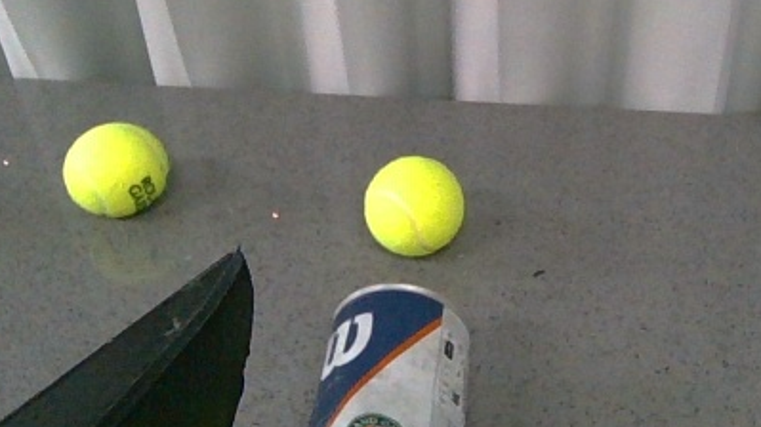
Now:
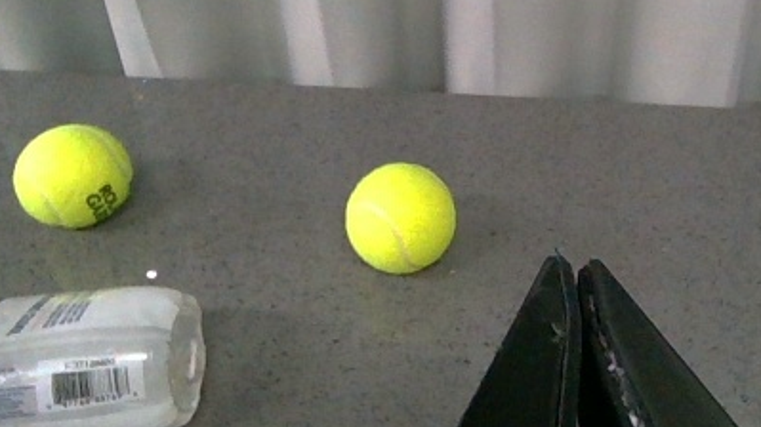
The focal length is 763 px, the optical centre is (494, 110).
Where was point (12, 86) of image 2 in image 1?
[53, 94]
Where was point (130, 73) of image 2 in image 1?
[161, 82]
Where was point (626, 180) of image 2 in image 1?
[621, 176]
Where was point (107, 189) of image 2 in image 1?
[148, 181]
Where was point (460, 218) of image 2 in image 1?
[468, 208]
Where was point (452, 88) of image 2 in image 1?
[460, 95]
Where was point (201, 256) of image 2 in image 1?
[232, 242]
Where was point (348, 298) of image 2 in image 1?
[366, 278]
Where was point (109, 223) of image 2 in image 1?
[147, 213]
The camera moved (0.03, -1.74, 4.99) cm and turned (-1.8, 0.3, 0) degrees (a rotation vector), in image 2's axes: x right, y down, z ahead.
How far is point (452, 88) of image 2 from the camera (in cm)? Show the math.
Match in image 1: (460, 95)
Lens distortion: small
Without the rotation = (460, 95) rotated by (1.8, -0.3, 0) degrees = (456, 71)
Parallax in y = 71 - 88 = -17 px
Pixels from centre = 71 - 110 = -39 px
Depth = (focal length * move down - pixels from centre * move ahead) / parallax = (763 * (-1.74) - (-39) * 4.99) / (-17) = (-1327.62 - (-194.61)) / (-17) = -1133.01 / (-17) = 66.6 cm
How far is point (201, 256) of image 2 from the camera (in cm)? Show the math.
Match in image 1: (232, 242)
Lens distortion: small
Without the rotation = (232, 242) rotated by (1.8, -0.3, 0) degrees = (229, 218)
Parallax in y = 218 - 256 = -38 px
Pixels from centre = 218 - 110 = 108 px
Depth = (focal length * move down - pixels from centre * move ahead) / parallax = (763 * (-1.74) - 108 * 4.99) / (-38) = (-1327.62 - 538.92) / (-38) = -1866.54 / (-38) = 49.1 cm
